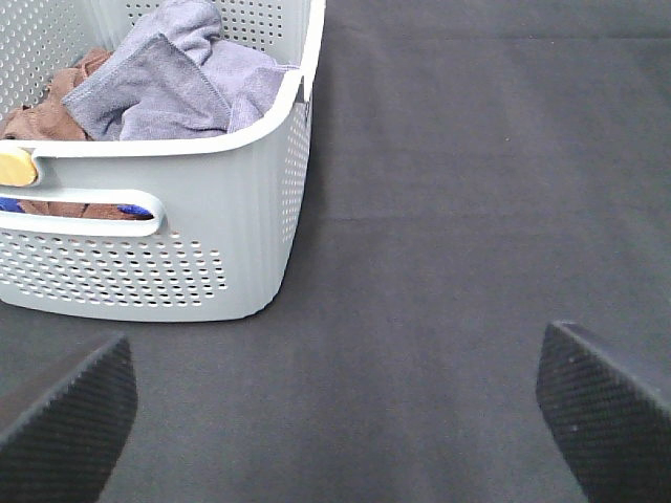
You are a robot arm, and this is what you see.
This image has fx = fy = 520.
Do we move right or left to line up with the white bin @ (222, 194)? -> left
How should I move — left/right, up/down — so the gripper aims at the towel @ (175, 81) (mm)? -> 126 mm left, 34 mm up
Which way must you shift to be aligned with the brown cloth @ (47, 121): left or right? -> left
